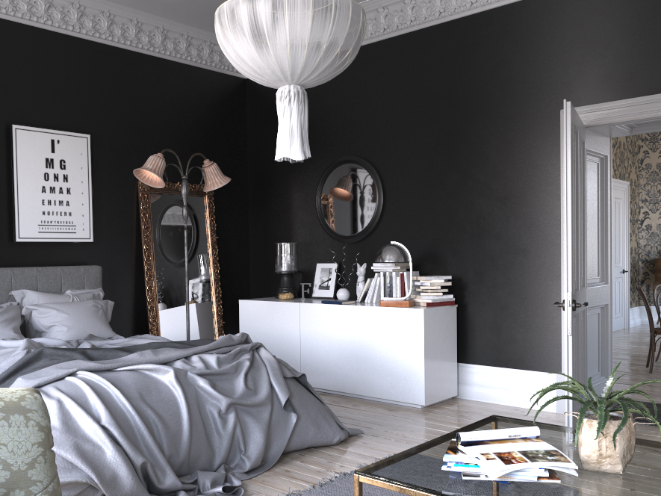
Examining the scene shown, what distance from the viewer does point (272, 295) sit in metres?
7.85

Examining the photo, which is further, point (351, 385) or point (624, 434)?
point (351, 385)

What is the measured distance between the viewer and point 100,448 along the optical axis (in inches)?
134

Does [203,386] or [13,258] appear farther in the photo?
[13,258]

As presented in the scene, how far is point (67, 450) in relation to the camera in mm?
3319

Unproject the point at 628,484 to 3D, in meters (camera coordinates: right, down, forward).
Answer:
(1.01, 0.80, 2.25)

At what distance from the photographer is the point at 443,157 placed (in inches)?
249

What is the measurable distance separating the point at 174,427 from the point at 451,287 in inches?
129

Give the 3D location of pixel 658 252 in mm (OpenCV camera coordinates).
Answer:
(5942, 79, 12156)

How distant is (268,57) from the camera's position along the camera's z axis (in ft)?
10.6

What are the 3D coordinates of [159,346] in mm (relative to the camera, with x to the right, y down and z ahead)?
(-1234, 708, 4724)

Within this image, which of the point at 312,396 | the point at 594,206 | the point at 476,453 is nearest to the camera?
the point at 476,453

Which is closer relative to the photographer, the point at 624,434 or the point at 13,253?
the point at 624,434

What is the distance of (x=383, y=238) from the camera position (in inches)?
267

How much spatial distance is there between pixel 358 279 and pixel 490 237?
1.36 meters

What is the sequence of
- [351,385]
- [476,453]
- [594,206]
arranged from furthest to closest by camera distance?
[351,385] → [594,206] → [476,453]

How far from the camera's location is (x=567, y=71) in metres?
5.57

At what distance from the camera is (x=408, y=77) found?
6593mm

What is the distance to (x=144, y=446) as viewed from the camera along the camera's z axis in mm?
3599

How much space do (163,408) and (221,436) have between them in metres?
0.43

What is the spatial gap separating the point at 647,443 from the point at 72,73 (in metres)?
5.87

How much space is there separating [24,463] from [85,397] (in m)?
1.80

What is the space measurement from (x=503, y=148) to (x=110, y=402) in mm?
3974
